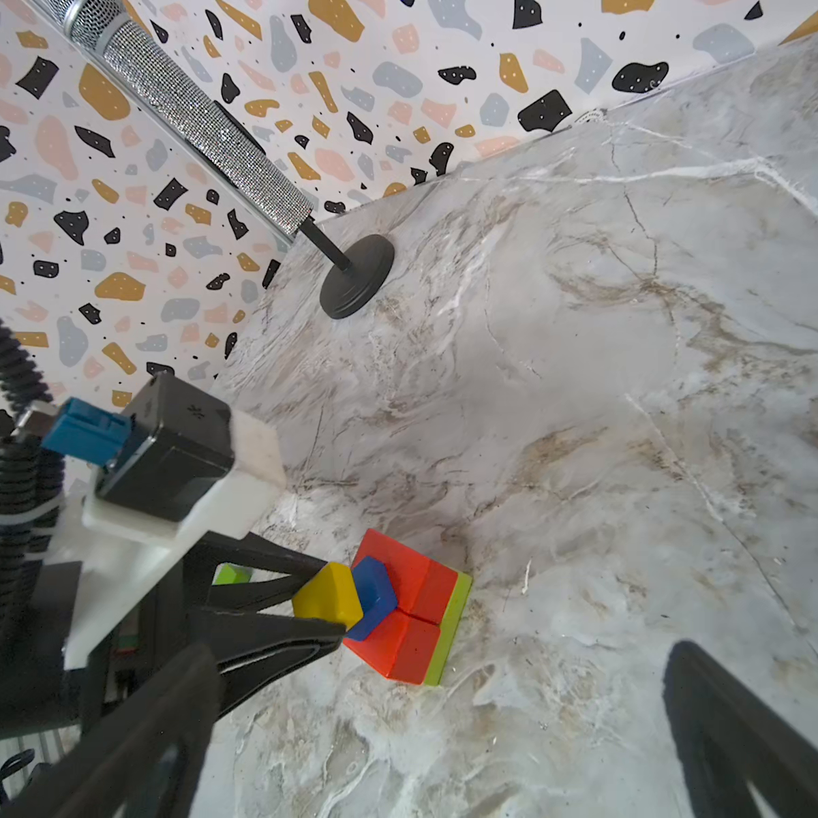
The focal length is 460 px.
From the tips of the fingers, how far forward along the approach axis is the blue block located at x=375, y=601? (Unit: centimetres) A rough figure will do. Leave out the unit. 11
How much approach distance remains between the fingertips and the held yellow block located at x=328, y=595? (Unit: centimetres) A rough figure will do. Leave out the unit. 11
Fingertips: closer than 9 cm to the red blocks? Nope
Can you see if the blue block located at x=375, y=601 is left of the fingertips? Yep
how much do we shift the wrist sideways to center the fingers on the held yellow block located at x=328, y=595
(Unit: centimetres) A rough figure will do. Leave out the unit. Use signs: + is left. 6
